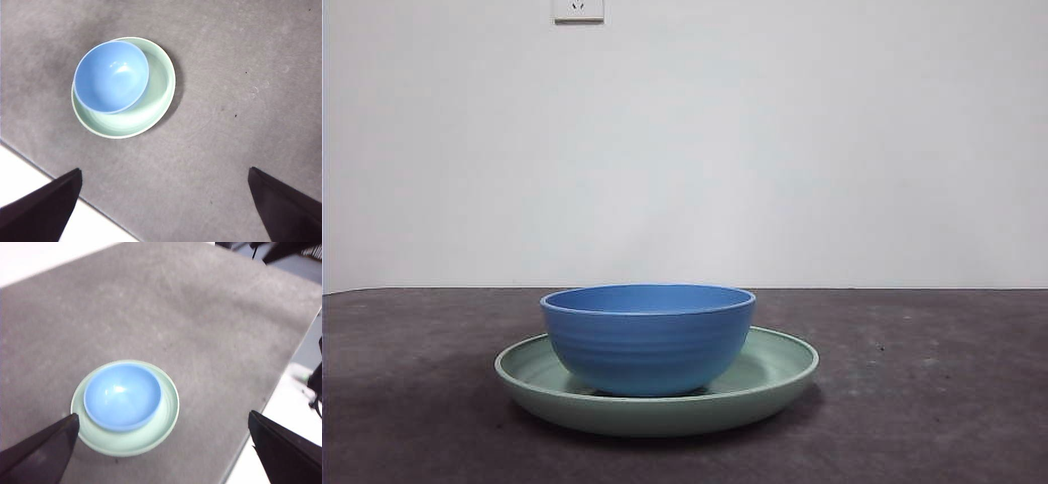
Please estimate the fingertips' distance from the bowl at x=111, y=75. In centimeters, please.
35.7 cm

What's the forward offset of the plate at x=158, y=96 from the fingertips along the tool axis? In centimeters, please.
30.1 cm

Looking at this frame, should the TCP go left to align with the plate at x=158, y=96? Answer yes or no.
yes

